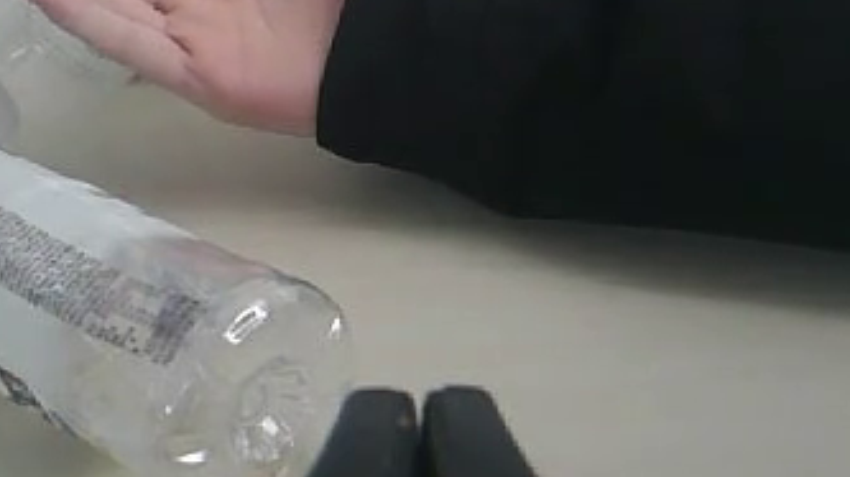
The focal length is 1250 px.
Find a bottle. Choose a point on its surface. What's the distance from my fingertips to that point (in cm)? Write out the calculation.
Where the fingertips would meet: pixel (406, 466), depth ≈ 12.0 cm
Bottle: pixel (192, 360), depth ≈ 29.4 cm
Forward = object depth - fingertip depth = 29.4 - 12.0 = 17.4 cm
Right of the fingertips ≈ -5.1 cm
Down from the fingertips ≈ 2.1 cm
Straight-line distance = sqrt(forward^2 + right^2 + down^2) = sqrt(17.4^2 + (-5.1)^2 + 2.1^2) = 18.3 cm
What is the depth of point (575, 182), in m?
0.375
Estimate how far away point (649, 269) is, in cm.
39.0
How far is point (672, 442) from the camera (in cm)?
33.6
